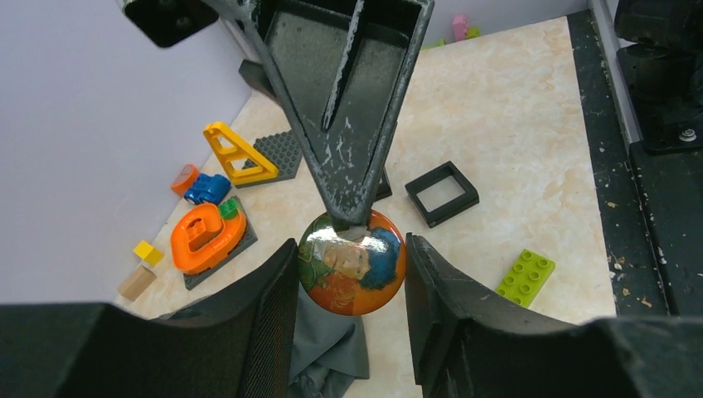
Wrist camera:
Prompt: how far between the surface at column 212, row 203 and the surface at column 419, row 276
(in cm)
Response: 57.1

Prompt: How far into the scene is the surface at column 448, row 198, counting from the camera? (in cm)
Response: 45.6

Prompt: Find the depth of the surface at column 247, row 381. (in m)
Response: 0.074

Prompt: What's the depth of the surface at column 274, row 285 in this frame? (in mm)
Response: 96

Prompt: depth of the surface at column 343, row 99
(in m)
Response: 0.131

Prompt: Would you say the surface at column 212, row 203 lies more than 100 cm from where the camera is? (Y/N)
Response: N.

